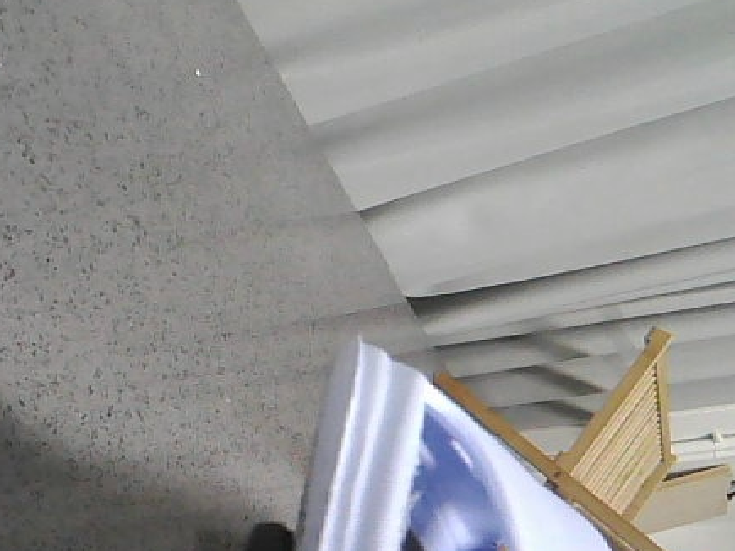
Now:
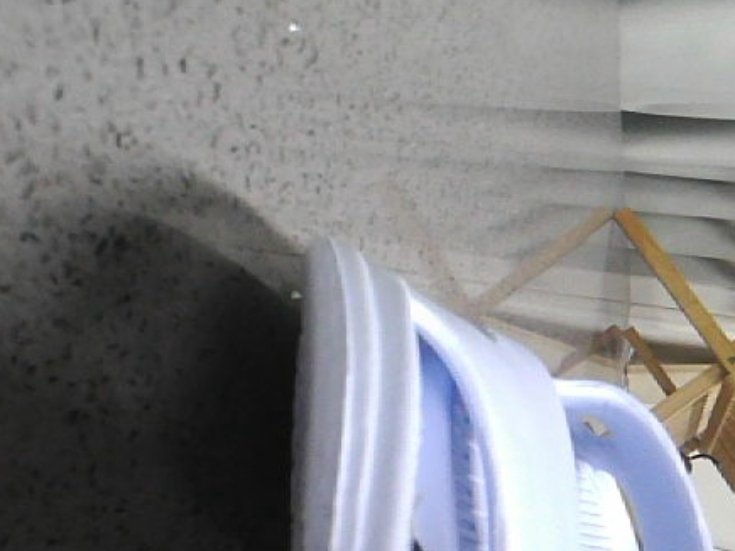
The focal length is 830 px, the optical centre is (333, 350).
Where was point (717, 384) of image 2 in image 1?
hidden
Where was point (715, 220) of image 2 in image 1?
[529, 368]
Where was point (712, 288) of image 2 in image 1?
[556, 428]
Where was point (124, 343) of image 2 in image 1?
out of view
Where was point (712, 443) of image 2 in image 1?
out of view
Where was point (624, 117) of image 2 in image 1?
[411, 303]
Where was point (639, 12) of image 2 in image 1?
[384, 221]
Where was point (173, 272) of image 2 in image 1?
out of view
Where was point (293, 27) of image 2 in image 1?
out of view
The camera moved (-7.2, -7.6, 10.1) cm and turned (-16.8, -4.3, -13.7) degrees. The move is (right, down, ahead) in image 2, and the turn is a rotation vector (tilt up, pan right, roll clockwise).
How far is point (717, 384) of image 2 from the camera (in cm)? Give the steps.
In image 1: hidden, so can't triangulate
Estimated depth ≈ 79.7 cm
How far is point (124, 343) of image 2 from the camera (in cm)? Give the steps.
In image 1: out of view, so can't triangulate
Estimated depth ≈ 14.6 cm
